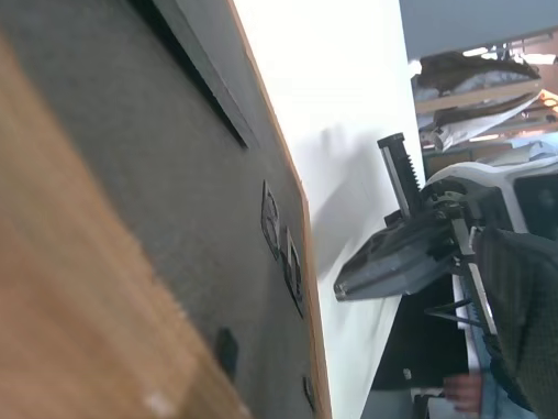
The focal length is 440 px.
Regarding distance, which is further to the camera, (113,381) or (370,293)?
(370,293)

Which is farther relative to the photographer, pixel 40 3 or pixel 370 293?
pixel 370 293

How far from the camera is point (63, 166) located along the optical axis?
8.4 centimetres

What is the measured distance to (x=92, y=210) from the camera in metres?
0.09

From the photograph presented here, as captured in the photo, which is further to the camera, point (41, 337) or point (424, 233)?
point (424, 233)

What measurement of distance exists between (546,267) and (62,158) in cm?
9.2

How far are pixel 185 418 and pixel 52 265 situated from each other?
0.04 m

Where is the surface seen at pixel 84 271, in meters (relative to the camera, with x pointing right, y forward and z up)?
(-0.038, 0.085, -0.012)

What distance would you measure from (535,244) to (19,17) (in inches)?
4.20

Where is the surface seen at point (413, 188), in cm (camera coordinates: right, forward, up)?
(7.3, 23.3, 1.1)

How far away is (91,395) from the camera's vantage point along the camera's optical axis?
79mm

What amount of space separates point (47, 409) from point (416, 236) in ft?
0.57

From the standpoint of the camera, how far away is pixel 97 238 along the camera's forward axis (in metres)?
0.09

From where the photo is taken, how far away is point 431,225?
209mm

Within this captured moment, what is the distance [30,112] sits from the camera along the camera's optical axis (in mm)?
81

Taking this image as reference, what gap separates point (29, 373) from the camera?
73 millimetres

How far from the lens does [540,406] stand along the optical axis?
0.08 metres

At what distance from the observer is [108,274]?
0.294 ft

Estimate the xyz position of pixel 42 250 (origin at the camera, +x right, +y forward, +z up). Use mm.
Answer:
(-42, 78, -7)

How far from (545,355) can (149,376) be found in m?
0.08

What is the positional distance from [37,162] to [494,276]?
92mm
